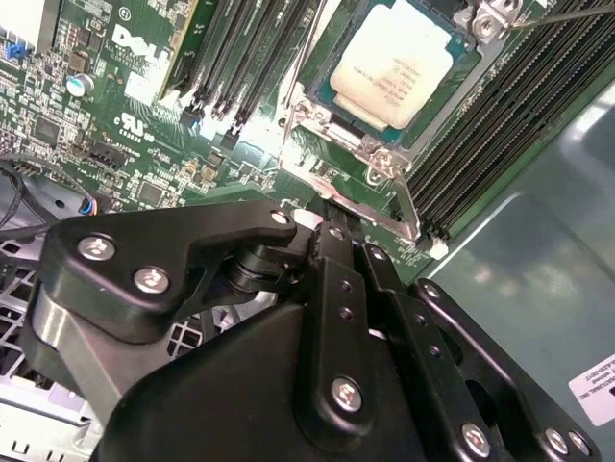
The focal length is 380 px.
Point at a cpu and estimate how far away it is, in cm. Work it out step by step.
Location: (394, 72)
Edge pixels: (352, 39), (432, 93)
Span in pixels = √((432 − 352)² + (93 − 39)²) = 97 px
True span ≈ 4.4 cm
Depth = focal length × true span / span in pixels = 380 × 4.4 / 97 = 17.2 cm
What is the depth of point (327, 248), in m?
0.113
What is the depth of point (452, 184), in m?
0.205
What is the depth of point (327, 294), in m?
0.086
